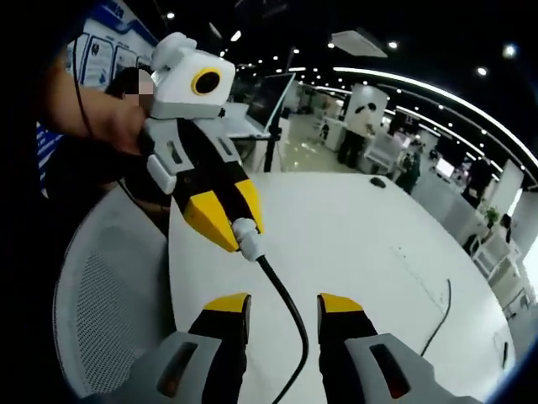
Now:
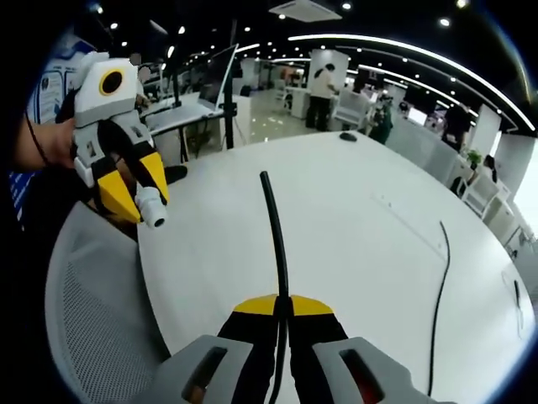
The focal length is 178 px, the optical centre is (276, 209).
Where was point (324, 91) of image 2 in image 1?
[362, 129]
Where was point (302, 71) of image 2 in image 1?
[341, 103]
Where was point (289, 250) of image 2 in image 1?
[311, 281]
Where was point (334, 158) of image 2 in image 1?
[363, 202]
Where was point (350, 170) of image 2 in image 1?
[374, 216]
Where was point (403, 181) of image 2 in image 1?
[420, 234]
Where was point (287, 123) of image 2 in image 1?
[319, 153]
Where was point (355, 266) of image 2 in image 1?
[364, 306]
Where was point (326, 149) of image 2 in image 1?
[356, 191]
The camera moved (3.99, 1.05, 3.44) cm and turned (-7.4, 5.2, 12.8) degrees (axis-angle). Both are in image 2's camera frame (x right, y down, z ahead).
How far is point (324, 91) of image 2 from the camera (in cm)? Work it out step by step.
Match in image 1: (362, 129)
Lens distortion: too large to triangulate
Depth ~ 258.3 cm
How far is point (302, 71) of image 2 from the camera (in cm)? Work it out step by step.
Match in image 1: (341, 103)
Lens distortion: too large to triangulate
Depth ~ 425.8 cm
